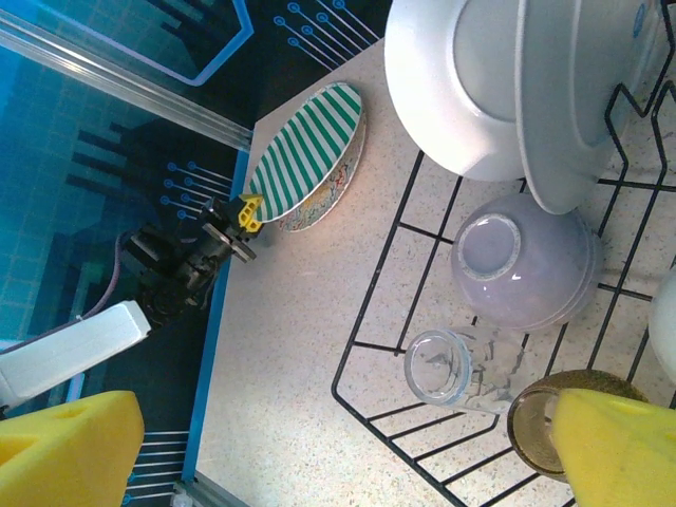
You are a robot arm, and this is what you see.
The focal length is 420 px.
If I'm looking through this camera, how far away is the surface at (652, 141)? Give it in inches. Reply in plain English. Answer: From where the picture was taken, the surface at (652, 141) is about 12.6 inches away.
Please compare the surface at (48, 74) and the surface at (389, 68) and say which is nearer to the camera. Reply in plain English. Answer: Looking at the surface at (48, 74) and the surface at (389, 68), the camera sits closer to the surface at (389, 68).
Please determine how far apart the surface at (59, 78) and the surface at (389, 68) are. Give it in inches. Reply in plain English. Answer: The segment joining the surface at (59, 78) and the surface at (389, 68) has a length of 27.6 inches.
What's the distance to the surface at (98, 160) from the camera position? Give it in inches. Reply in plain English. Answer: In camera coordinates, the surface at (98, 160) has a depth of 29.9 inches.
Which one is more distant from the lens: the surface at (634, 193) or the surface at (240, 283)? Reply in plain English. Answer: Between the surface at (634, 193) and the surface at (240, 283), the more distant from the lens is the surface at (240, 283).
